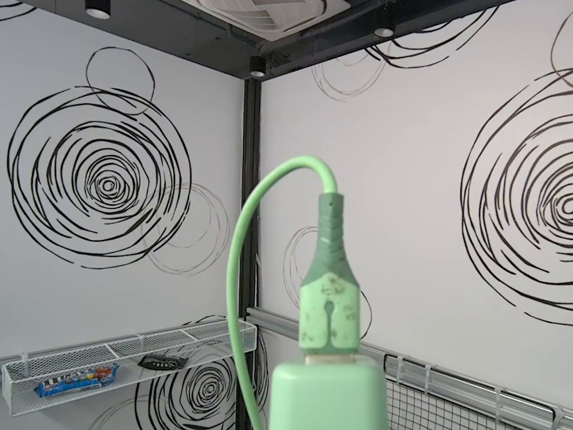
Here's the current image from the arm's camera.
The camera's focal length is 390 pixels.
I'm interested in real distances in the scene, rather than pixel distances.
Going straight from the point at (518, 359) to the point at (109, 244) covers 733 millimeters.
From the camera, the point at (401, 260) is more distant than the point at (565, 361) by 194 millimeters.
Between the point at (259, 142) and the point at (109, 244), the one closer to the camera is the point at (109, 244).
